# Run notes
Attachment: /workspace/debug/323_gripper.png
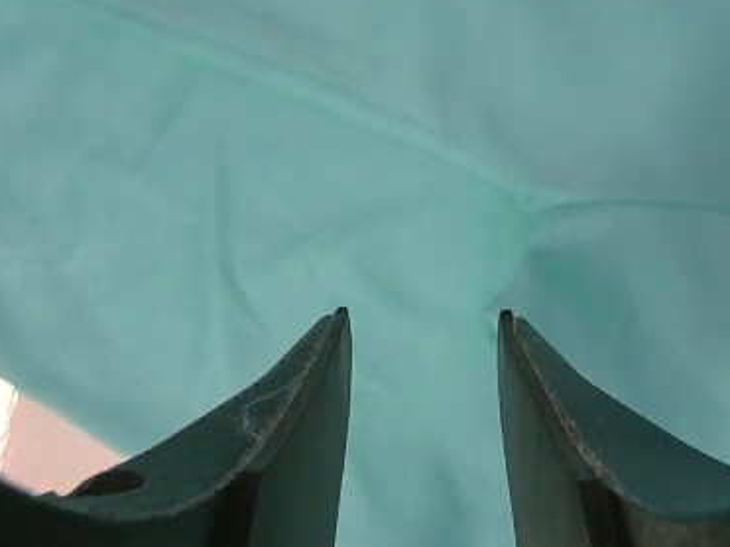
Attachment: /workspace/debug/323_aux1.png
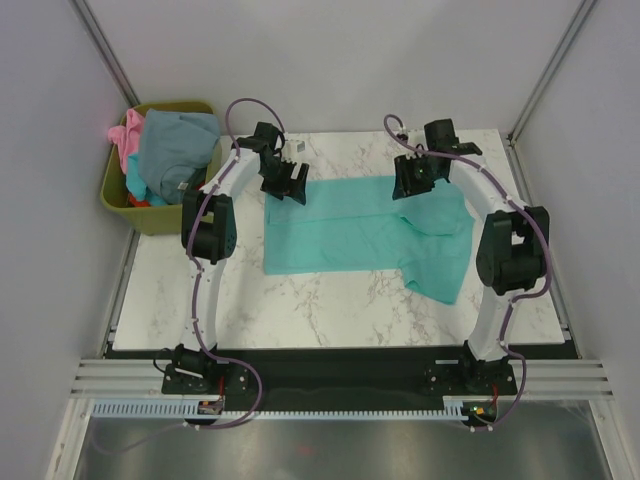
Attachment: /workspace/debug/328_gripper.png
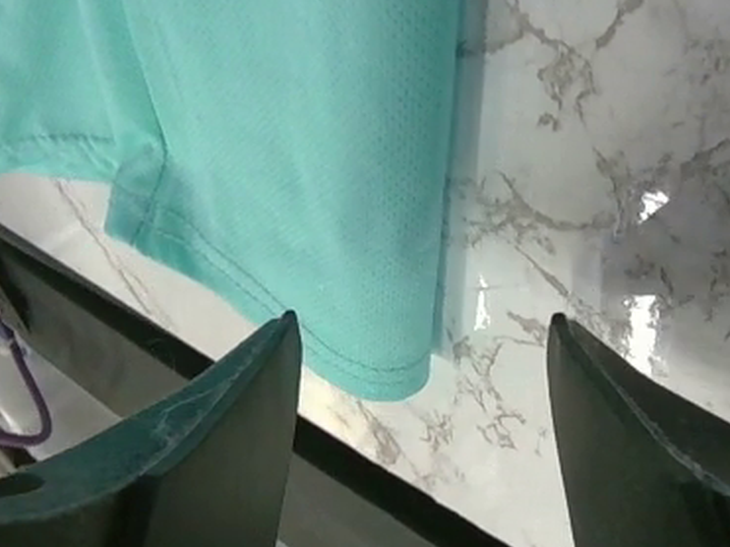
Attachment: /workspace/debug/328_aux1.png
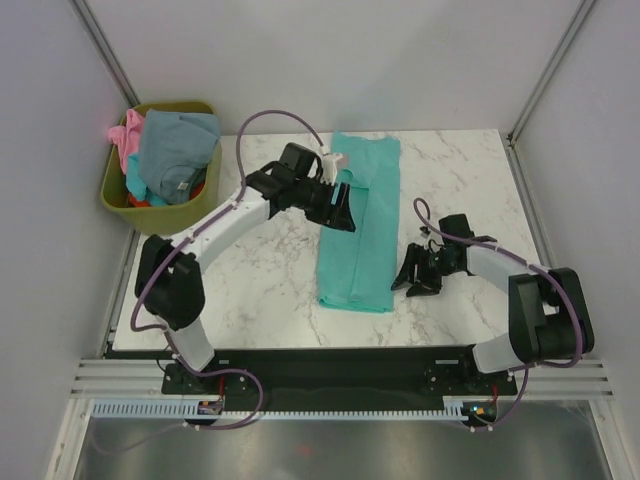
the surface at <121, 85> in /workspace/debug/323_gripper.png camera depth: 11 inches
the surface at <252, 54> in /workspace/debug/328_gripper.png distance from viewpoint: 6 inches
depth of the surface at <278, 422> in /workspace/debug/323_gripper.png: 4 inches
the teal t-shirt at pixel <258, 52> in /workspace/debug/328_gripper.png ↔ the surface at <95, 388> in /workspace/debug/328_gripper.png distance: 16 inches
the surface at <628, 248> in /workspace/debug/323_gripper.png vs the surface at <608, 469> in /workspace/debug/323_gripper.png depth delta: 6 inches
